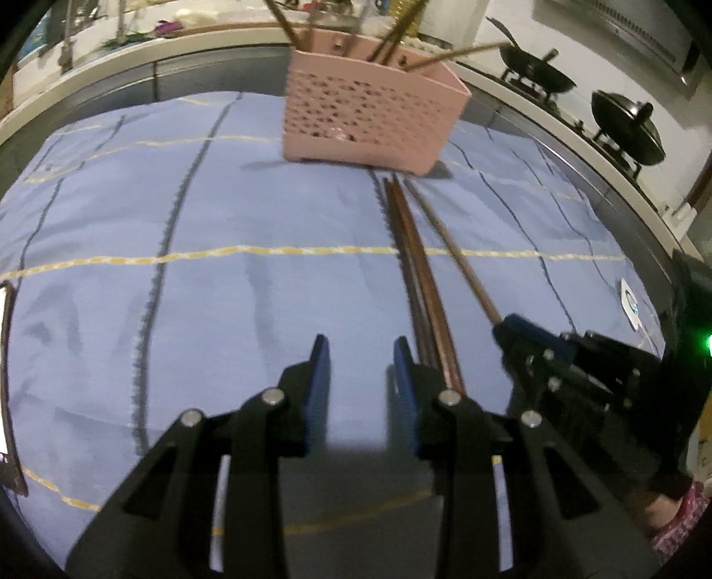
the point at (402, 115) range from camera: 20.7 centimeters
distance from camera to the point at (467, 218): 24.6 centimeters
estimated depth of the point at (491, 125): 61.9 centimeters
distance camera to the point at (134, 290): 12.3 centimeters
